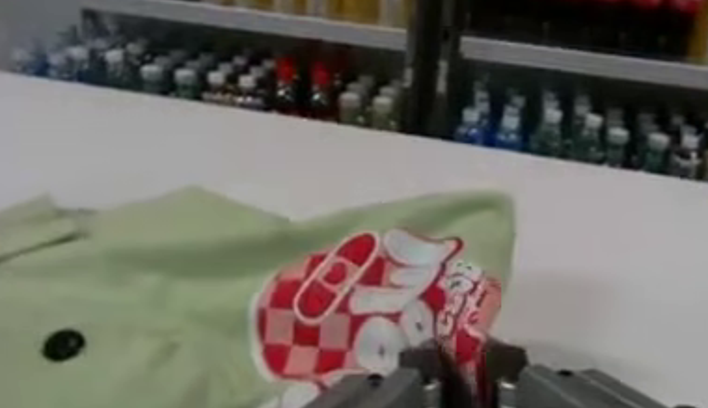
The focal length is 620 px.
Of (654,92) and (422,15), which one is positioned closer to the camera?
(422,15)

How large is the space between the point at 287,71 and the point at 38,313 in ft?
3.544

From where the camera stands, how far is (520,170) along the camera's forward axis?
0.475 m

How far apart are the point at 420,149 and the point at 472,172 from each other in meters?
0.052

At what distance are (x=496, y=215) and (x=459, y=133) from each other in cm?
102.0

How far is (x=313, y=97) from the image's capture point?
1313mm

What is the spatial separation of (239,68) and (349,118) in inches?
12.07

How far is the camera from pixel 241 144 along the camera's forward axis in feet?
1.631

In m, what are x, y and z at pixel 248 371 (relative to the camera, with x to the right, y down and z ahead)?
(-0.044, 0.072, 0.270)

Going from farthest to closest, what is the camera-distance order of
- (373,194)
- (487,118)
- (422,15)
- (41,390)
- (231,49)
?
(231,49), (487,118), (422,15), (373,194), (41,390)

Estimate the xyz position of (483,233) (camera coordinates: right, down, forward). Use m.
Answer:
(0.058, 0.013, 0.272)

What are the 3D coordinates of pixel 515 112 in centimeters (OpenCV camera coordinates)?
(34.1, -19.3, 127.6)

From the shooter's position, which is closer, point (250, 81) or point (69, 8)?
point (250, 81)

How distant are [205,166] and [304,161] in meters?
0.070

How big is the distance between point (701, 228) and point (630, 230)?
0.056 meters

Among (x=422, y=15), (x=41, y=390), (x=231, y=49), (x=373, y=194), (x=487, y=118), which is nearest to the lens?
(x=41, y=390)

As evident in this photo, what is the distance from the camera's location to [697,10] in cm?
106.9

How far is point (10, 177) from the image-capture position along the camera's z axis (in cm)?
43.9

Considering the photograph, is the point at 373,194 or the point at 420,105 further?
the point at 420,105

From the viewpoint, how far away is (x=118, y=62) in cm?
140.2

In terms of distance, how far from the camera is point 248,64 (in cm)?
148.0

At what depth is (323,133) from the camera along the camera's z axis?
20.56 inches

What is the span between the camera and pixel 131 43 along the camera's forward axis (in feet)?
4.895
